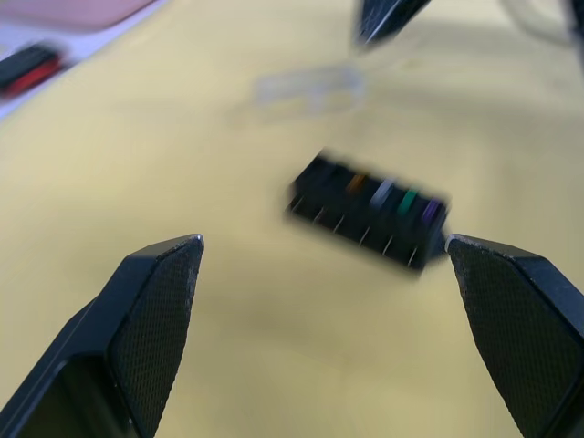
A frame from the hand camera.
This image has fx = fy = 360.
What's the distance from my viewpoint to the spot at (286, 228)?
23.5 cm from the camera.
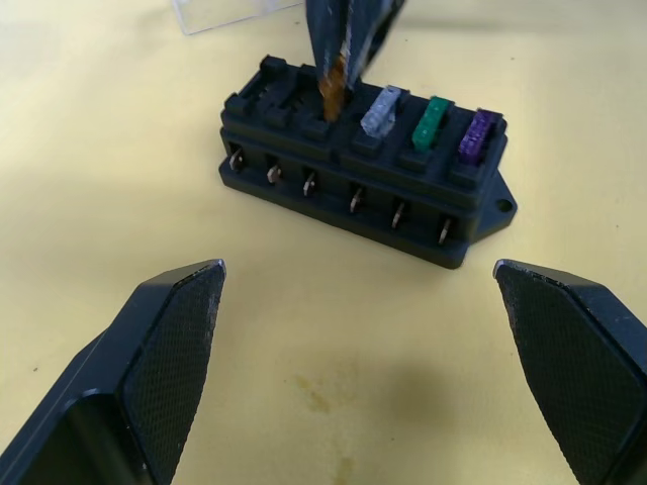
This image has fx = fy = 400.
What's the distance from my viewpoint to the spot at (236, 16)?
21.8 cm from the camera.
